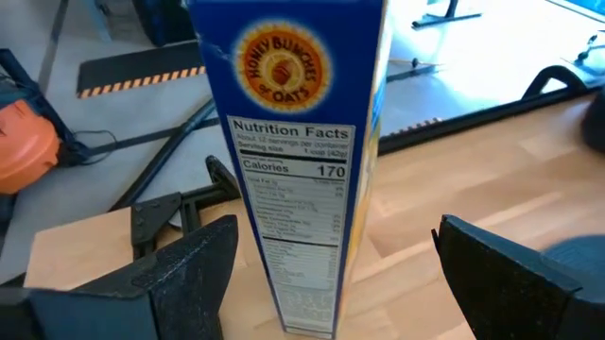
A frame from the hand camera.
**Question:** how much sideways and how much vertical for the gripper to target the cereal box at (302, 161)
**Answer:** 0.4 inches left and 0.8 inches up

**Question:** how far in front of the tool tip is the cereal box at (302, 161), along the approach
**Answer:** 0.5 inches

